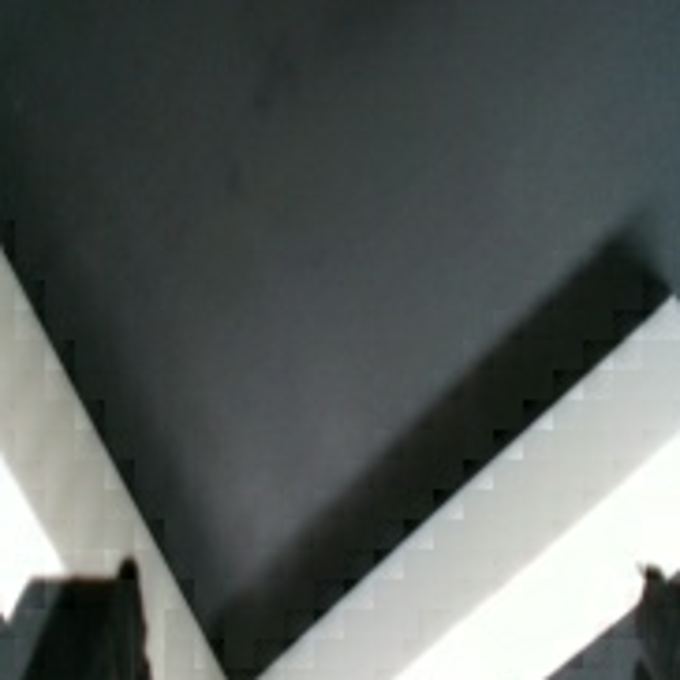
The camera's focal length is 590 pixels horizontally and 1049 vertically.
Q: Please compare the spot at (308, 547) and the spot at (177, 61) and say which is nearer to the camera.
A: The spot at (177, 61)
Q: how far away is the spot at (20, 99) from the camera in this shot
Give it in centimetres.
A: 15.5 centimetres
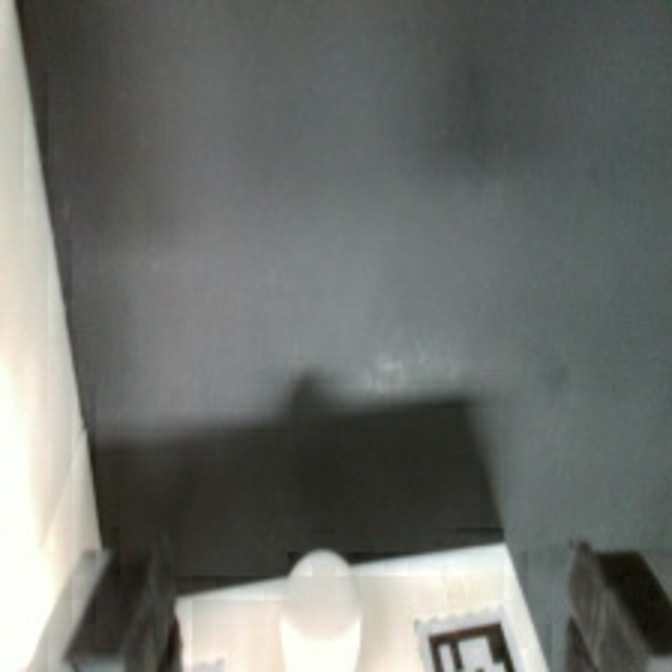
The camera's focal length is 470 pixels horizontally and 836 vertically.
Q: Please compare the spot at (586, 274) and the spot at (565, 520) and say which is nearer to the camera.
A: The spot at (586, 274)
Q: how far away is the spot at (352, 634) from the camera in this shot
Give it in centimetres.
A: 10.9 centimetres
